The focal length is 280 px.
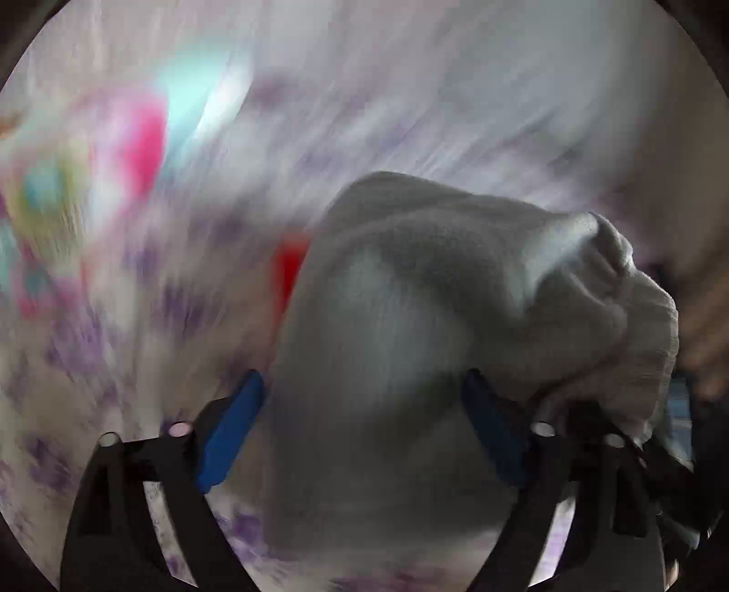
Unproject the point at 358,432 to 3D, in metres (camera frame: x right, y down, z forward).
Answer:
(-0.002, 0.052, 0.102)

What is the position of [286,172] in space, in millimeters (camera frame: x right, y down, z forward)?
(-93, -156, 307)

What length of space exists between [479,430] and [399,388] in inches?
1.44

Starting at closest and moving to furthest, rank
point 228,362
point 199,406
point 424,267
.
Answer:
point 424,267 < point 199,406 < point 228,362

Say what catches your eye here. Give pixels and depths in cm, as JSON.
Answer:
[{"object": "grey fleece pants", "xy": [410, 328], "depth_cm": 11.4}, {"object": "red garment", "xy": [286, 273], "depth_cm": 20.5}]

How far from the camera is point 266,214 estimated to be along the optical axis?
10.41 inches

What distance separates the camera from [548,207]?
43.2cm

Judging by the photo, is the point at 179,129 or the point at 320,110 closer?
the point at 179,129

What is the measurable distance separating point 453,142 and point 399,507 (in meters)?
0.46

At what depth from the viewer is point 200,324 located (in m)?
0.17

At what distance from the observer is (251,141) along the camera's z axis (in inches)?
12.43

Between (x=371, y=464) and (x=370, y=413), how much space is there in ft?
0.07

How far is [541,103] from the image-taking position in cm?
31.9

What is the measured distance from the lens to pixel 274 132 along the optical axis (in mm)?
337

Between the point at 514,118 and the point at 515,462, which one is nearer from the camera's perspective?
the point at 515,462

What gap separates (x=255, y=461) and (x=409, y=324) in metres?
0.12

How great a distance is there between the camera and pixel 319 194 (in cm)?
30.6

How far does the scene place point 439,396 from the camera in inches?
4.35
